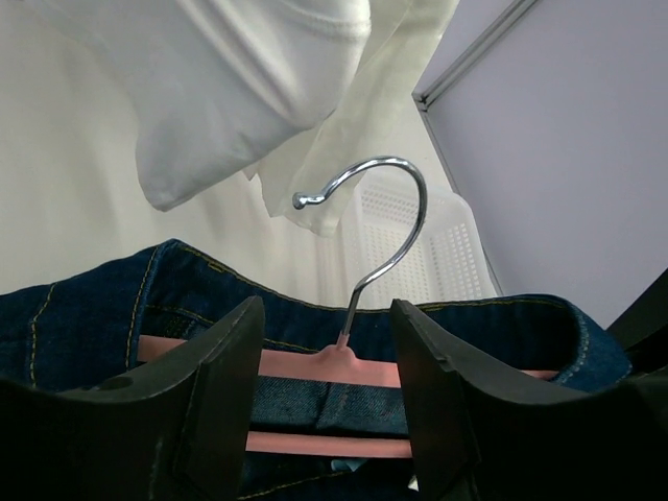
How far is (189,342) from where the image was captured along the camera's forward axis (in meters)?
0.10

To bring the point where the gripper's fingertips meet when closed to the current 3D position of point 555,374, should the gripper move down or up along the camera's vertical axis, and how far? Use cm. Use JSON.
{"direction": "down", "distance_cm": 3.6}

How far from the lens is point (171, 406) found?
0.06 metres

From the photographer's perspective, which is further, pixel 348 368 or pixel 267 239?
pixel 267 239

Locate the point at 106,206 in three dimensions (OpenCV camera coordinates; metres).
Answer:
(-0.292, -0.062, 0.516)

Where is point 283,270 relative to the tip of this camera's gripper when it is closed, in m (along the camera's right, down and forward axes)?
(-0.077, 0.006, 0.466)

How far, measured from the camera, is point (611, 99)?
75.4 centimetres

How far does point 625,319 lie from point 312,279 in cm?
46.5

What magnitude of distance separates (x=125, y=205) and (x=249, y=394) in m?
0.49

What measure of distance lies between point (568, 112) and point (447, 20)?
2.106ft

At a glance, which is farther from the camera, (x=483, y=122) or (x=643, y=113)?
(x=483, y=122)

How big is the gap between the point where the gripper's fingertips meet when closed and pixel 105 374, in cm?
10.2

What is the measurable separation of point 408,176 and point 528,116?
15.80 inches

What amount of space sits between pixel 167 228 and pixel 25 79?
10.41 inches

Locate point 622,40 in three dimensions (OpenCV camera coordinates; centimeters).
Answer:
(52.2, -38.9, 73.2)

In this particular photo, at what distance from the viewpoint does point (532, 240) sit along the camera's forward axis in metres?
0.90

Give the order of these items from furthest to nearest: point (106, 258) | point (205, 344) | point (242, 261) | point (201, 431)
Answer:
point (242, 261) > point (106, 258) > point (205, 344) > point (201, 431)

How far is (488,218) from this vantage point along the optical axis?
3.227 feet

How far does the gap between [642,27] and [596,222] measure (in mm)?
347

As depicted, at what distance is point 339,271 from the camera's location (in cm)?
66.8

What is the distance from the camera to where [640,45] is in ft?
2.33

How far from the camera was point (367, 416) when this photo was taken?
0.19 meters

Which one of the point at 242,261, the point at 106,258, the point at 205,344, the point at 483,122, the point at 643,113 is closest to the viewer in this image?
the point at 205,344

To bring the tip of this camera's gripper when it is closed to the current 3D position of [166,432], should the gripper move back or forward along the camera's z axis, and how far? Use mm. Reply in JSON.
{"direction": "back", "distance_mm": 90}

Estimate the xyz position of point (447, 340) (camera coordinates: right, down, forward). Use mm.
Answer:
(28, 21, 100)

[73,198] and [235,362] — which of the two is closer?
[235,362]

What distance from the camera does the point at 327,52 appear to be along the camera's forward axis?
0.21 meters
